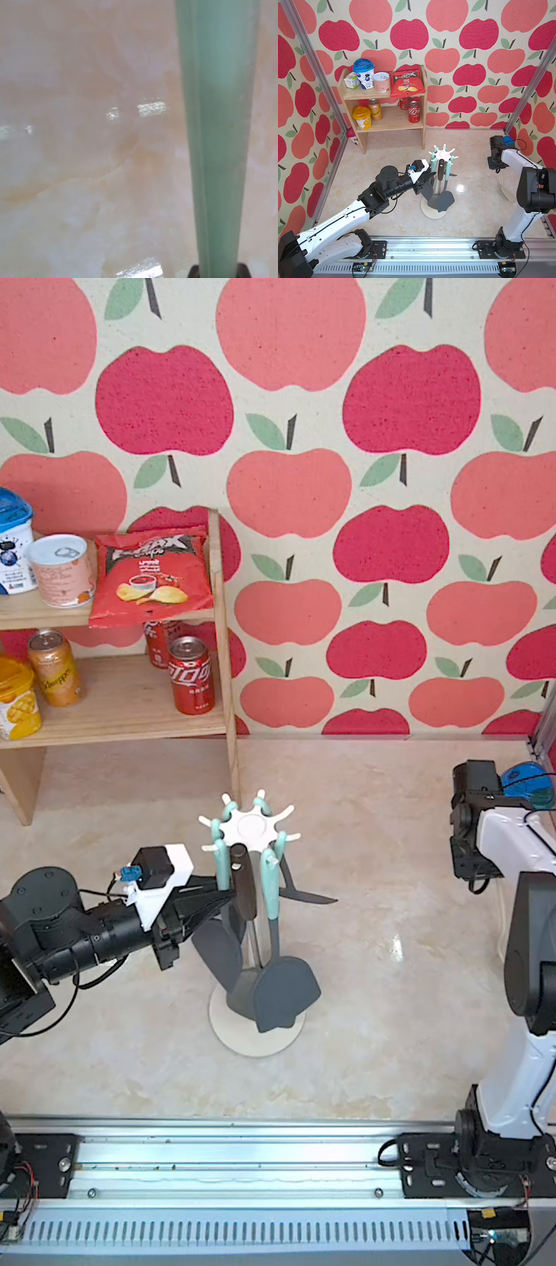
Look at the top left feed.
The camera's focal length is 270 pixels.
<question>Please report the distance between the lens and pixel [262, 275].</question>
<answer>The range from the camera to pixel [262, 275] is 6.9 inches.</answer>
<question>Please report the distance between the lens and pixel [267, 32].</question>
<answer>The range from the camera to pixel [267, 32] is 6.0 inches.</answer>
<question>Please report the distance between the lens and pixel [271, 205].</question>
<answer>The range from the camera to pixel [271, 205] is 6.7 inches.</answer>
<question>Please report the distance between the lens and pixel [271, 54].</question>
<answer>The range from the camera to pixel [271, 54] is 6.1 inches.</answer>
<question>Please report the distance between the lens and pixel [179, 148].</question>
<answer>The range from the camera to pixel [179, 148] is 6.0 inches.</answer>
